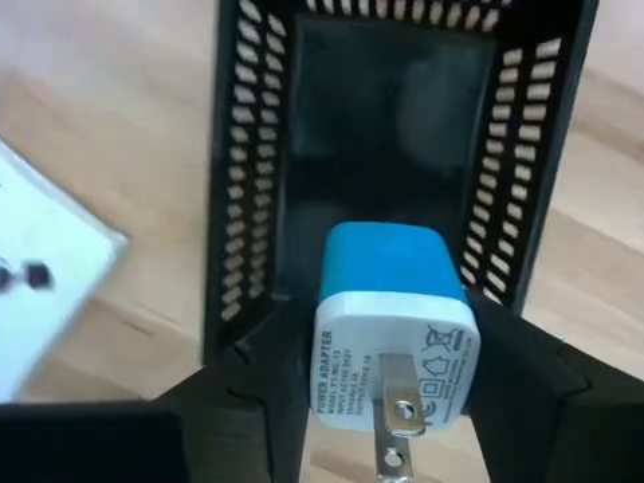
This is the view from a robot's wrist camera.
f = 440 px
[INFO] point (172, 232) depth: 21.4 cm
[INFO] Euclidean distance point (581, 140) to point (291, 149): 12.6 cm
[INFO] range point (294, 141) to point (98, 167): 9.3 cm
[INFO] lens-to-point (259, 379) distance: 6.5 cm
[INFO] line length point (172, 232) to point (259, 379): 16.4 cm
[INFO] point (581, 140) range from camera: 18.0 cm
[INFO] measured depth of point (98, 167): 21.0 cm
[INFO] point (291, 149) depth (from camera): 19.7 cm
